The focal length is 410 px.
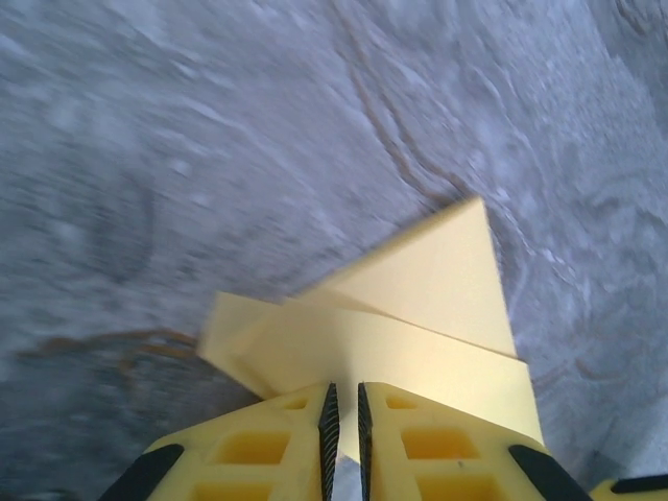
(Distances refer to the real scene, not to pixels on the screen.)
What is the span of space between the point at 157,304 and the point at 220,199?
0.02m

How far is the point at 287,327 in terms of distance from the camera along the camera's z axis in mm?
87

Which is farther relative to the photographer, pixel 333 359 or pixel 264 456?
pixel 333 359

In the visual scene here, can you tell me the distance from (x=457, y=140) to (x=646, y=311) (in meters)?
0.15

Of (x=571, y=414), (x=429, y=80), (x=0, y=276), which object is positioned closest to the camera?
(x=0, y=276)

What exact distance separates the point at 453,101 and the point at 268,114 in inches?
2.14

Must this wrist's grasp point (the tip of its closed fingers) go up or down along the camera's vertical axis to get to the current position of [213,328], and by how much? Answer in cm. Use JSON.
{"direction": "up", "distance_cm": 2.0}

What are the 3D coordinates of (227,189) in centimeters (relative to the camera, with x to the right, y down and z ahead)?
(-2.1, -1.2, 7.8)

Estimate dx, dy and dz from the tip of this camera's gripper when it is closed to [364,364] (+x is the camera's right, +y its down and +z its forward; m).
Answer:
(0.005, -0.008, 0.006)

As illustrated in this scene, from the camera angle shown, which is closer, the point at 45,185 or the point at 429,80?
the point at 45,185

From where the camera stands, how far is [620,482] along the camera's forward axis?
15.5 centimetres

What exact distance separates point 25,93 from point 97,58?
12 mm

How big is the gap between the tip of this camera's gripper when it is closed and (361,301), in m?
0.02

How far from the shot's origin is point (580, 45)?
0.14 metres

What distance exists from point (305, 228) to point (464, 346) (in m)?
0.06

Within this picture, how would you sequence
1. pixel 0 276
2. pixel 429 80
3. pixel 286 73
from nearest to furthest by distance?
pixel 0 276 → pixel 286 73 → pixel 429 80

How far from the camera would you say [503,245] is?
4.97 inches

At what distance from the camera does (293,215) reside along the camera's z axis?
0.284 feet

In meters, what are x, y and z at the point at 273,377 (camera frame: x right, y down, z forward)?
(-0.014, 0.027, 0.087)

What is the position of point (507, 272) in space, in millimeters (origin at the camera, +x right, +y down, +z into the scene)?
(53, 7, 129)

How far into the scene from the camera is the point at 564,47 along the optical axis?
13.6 centimetres

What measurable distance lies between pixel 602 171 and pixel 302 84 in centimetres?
13.1

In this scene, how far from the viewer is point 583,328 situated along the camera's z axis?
0.16m

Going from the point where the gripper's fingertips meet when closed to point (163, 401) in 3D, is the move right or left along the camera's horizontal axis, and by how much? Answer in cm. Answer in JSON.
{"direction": "left", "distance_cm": 3.4}

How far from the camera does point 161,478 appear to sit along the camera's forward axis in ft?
0.18

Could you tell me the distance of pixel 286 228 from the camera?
0.09 meters

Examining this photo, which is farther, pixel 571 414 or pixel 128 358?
pixel 571 414
